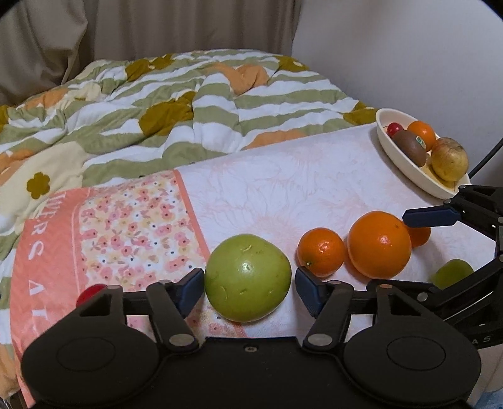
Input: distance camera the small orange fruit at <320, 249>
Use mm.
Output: 162 millimeters.
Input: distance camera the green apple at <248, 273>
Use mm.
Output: 123 millimeters.
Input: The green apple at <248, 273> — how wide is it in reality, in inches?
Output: 2.0 inches.
